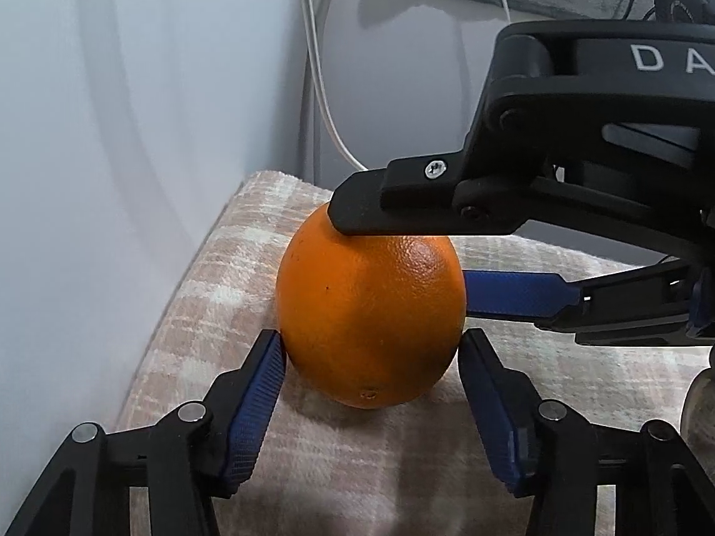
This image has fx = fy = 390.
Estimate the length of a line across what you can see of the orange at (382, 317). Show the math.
Real size ≈ 5.8 cm
Edge pixels: (275, 288), (459, 339)
Apparent size = √((459 − 275)² + (339 − 288)²) = 191 px
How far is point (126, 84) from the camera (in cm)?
9.2
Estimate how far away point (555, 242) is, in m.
0.428
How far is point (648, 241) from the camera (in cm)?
6.6
